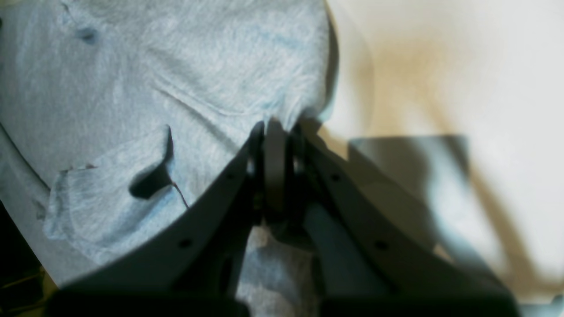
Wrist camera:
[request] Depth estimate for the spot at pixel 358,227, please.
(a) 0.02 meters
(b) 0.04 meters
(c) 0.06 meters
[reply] c
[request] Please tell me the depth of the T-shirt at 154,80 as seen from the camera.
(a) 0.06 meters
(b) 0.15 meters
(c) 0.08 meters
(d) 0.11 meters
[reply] b
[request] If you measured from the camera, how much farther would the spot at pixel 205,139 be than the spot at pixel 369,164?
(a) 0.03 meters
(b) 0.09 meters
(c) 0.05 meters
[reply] a
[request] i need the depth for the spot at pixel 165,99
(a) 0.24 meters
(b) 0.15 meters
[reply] b
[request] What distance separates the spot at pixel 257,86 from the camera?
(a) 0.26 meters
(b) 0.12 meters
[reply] b
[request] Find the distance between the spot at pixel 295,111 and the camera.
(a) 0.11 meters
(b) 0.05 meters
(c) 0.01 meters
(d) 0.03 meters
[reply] a
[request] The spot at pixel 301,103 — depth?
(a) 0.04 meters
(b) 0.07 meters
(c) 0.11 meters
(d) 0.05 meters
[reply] c
